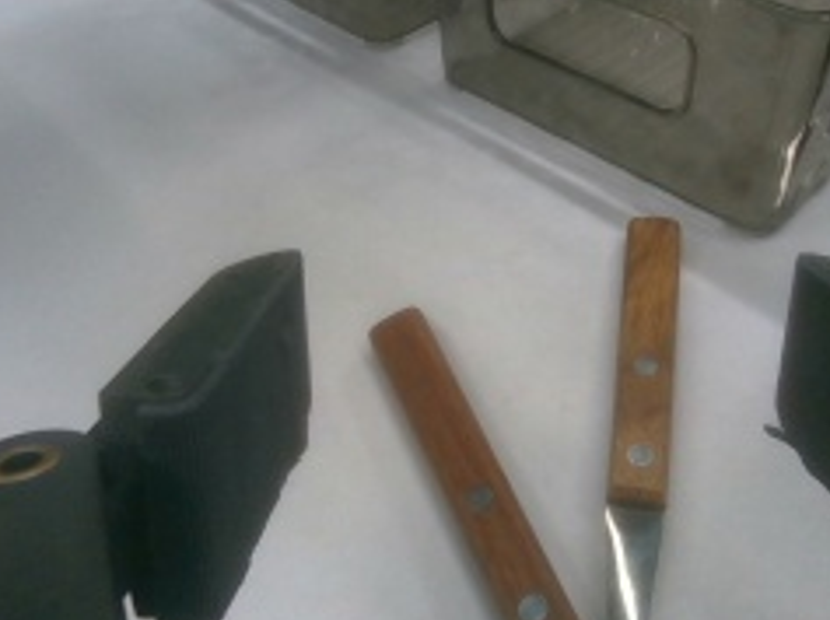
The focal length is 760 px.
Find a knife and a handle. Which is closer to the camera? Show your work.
Knife: at (534, 607), depth ≈ 15.1 cm
Handle: at (653, 236), depth ≈ 22.8 cm
Compare the depths: 15.1 < 22.8
Closer to the camera: knife
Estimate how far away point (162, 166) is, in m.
0.28
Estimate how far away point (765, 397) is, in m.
0.20
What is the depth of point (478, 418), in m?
0.20
